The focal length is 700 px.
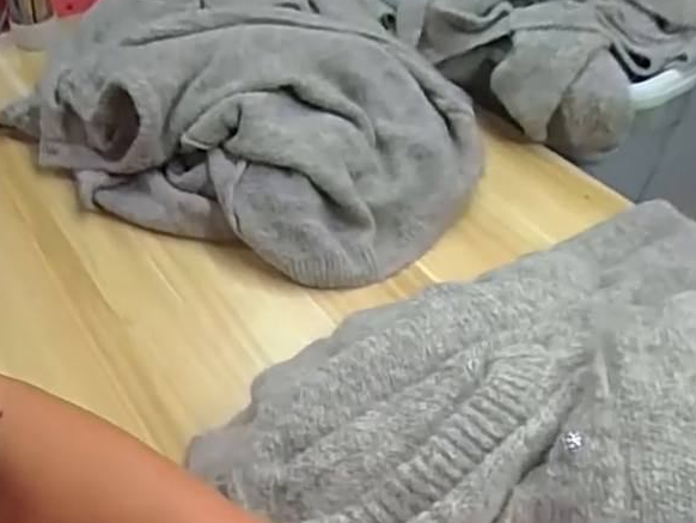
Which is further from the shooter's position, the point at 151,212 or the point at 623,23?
the point at 623,23

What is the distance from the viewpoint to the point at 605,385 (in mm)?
410

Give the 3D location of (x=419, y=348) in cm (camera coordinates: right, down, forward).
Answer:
(4.6, 6.0, 48.0)

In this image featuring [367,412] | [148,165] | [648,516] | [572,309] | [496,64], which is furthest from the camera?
[496,64]

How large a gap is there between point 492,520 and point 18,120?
888mm

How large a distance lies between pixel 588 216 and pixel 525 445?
0.625 m

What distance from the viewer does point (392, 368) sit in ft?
1.548

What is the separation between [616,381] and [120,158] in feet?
2.248

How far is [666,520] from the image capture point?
37.0cm

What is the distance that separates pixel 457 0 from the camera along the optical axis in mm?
1076

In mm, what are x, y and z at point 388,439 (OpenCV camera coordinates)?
(24, 111, 433)

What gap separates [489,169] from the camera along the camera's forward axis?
1030mm

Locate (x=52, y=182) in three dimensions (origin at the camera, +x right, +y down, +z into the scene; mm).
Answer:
(-412, -109, 948)

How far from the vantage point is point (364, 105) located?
3.078 ft

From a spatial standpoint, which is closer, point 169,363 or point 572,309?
point 572,309

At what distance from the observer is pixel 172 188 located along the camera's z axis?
88.7 centimetres

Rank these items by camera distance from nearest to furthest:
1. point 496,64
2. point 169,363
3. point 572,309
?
point 572,309 → point 169,363 → point 496,64

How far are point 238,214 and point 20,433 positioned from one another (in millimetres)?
522

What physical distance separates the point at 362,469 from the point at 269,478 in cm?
6.0

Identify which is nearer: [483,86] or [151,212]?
[151,212]

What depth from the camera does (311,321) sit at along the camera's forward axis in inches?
31.35

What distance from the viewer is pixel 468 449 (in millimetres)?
416

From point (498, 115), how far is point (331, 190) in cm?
36.5
